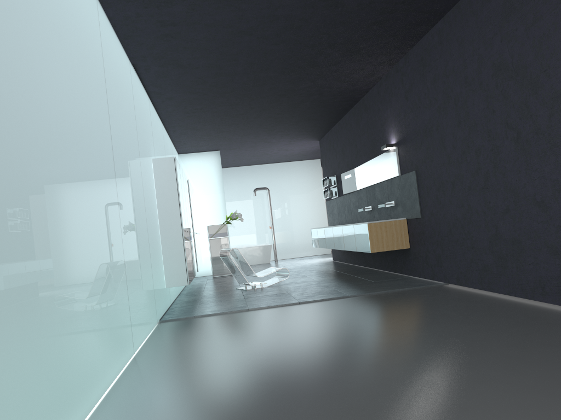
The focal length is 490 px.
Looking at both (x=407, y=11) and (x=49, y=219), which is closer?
(x=49, y=219)

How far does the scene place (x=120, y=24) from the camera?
19.2 feet

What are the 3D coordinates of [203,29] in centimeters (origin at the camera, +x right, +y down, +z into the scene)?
(-99, -246, 624)

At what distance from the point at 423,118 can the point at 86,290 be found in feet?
19.4

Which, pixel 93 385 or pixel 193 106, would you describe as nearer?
pixel 93 385

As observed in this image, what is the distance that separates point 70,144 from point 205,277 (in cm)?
1087

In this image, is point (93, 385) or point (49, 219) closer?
point (49, 219)

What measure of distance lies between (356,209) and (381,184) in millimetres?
2019

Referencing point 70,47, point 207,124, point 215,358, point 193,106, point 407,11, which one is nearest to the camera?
point 70,47

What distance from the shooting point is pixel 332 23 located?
21.4ft

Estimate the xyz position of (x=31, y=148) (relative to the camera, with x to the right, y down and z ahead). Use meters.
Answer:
(-1.44, -0.42, 2.80)

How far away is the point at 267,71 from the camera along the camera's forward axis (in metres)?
8.16

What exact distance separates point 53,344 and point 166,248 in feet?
17.9

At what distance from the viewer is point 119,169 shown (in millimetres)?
5354

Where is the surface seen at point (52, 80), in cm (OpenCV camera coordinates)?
(-156, -97, 334)

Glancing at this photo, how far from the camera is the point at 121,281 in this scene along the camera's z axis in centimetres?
483

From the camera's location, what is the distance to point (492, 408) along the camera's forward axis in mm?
2689

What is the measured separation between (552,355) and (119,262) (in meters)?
3.84

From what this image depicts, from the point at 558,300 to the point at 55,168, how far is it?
4851 millimetres

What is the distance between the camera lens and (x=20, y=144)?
8.68 feet

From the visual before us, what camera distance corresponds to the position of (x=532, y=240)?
532 centimetres

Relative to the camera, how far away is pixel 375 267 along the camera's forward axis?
1096 cm

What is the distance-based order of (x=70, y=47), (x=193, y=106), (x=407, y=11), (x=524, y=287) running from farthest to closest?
1. (x=193, y=106)
2. (x=407, y=11)
3. (x=524, y=287)
4. (x=70, y=47)
